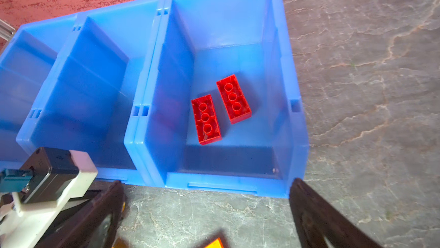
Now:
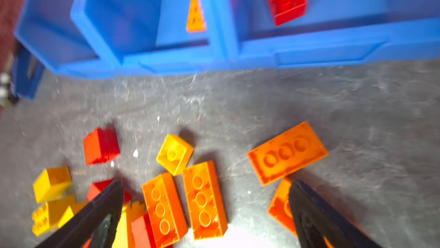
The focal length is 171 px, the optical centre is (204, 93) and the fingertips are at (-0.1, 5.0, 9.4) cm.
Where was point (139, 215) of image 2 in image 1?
out of view
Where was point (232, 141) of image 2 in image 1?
out of view
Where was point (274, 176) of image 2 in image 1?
out of view
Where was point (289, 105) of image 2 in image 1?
[210, 217]
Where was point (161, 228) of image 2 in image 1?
out of view
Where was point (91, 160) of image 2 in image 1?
out of view
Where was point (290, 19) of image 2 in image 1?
[211, 142]
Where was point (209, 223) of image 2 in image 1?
out of view
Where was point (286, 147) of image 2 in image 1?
out of view
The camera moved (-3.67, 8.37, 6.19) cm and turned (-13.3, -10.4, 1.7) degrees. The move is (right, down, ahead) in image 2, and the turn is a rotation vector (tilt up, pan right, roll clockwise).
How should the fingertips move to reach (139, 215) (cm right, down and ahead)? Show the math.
Match in image 1: out of view, so can't triangulate
Depth ≈ 21.4 cm
Right of the camera ≈ -8.1 cm
Down from the camera ≈ 14.3 cm
Offset = (right, down, depth) - fingertips = (-8.1, 14.3, 21.4) - (-0.1, 5.0, 9.4) = (-8.0, 9.3, 12.0) cm
Would the fingertips close on that exact spot? no
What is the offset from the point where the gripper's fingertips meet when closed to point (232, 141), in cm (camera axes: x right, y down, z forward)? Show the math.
Match in image 1: out of view, so can't triangulate
Depth ≈ 19.8 cm
Right of the camera ≈ 3.3 cm
Down from the camera ≈ 5.3 cm
Offset = (right, down, depth) - fingertips = (3.3, 5.3, 19.8) - (-0.1, 5.0, 9.4) = (3.4, 0.3, 10.4) cm
Would the fingertips close on that exact spot? no
